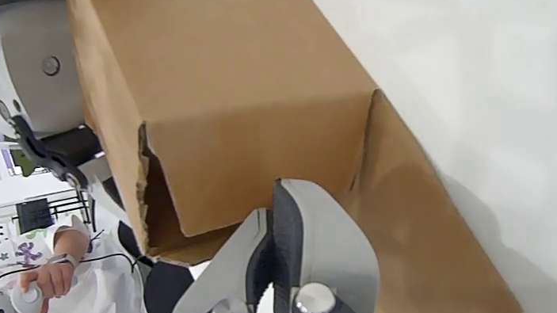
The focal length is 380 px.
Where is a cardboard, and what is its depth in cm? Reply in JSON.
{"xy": [219, 85], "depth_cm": 10.8}
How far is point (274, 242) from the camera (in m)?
0.113
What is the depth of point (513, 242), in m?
0.098
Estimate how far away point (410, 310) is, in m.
0.138
